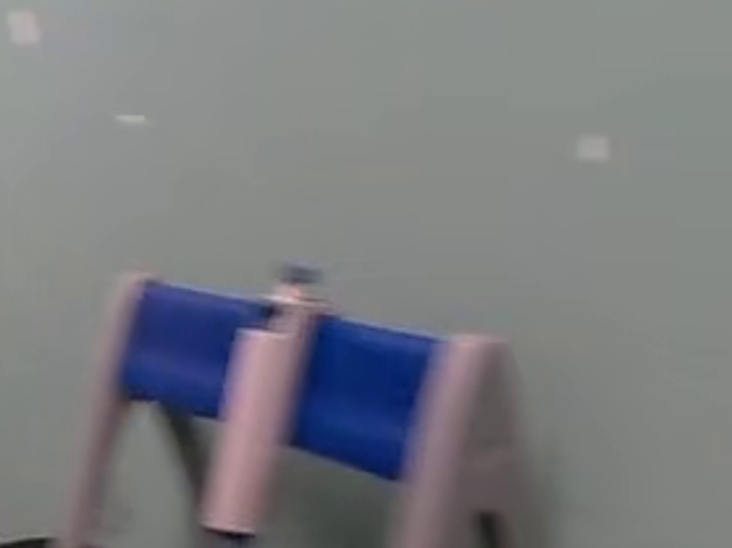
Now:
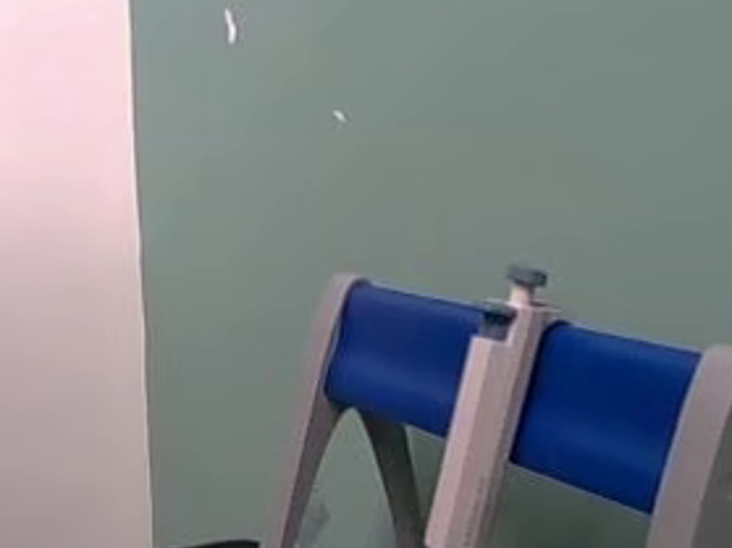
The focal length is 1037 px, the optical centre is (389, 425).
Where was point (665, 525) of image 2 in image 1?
[420, 494]
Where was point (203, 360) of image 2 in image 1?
[2, 357]
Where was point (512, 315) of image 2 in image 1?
[286, 310]
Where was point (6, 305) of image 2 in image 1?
out of view
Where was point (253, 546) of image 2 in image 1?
[56, 540]
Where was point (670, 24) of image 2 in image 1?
[427, 46]
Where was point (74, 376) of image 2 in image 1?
out of view
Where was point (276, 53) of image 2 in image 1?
[68, 54]
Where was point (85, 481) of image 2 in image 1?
out of view
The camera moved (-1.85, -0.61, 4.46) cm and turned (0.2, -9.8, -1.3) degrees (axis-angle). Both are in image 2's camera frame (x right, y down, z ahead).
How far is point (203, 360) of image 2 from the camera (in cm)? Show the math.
Match in image 1: (2, 357)
Lens distortion: small
With the camera's turn undone = (2, 357) rotated by (-0.2, 9.8, 1.3) degrees = (195, 357)
Disparity in x = 195 - 203 = -8 px, too small to triangulate
Estimated depth ≈ 101.2 cm
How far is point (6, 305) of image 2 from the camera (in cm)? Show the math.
Match in image 1: out of view, so can't triangulate
Estimated depth ≈ 104.2 cm
